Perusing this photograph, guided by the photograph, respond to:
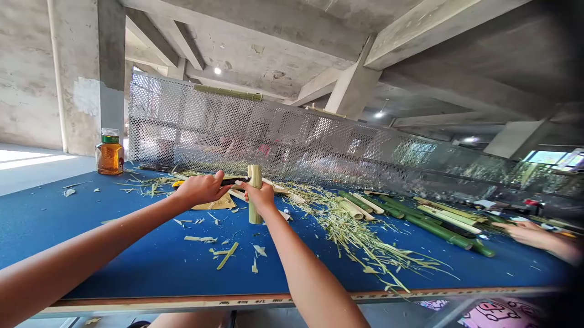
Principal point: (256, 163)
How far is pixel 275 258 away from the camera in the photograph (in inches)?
11.14

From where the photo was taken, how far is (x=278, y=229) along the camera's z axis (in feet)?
0.92

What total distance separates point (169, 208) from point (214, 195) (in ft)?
0.29

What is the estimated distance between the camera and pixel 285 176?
936 mm

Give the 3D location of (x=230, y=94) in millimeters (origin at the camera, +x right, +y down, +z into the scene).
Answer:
(-112, -394, 622)

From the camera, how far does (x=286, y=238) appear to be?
264 mm

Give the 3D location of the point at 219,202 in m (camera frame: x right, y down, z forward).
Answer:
(-0.117, 0.164, 0.453)

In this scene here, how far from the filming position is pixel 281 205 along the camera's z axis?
52.7cm

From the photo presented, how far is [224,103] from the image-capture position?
65.2cm

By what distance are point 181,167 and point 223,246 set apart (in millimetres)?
567

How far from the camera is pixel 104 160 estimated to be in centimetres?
50.2

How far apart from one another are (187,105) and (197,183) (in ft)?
1.78

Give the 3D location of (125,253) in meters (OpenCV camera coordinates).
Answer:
(-0.219, 0.200, 0.243)

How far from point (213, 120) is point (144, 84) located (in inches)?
12.24

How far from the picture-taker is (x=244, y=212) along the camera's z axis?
42.9 cm

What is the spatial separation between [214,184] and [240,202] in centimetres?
21.0

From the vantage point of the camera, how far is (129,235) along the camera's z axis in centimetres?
21.5
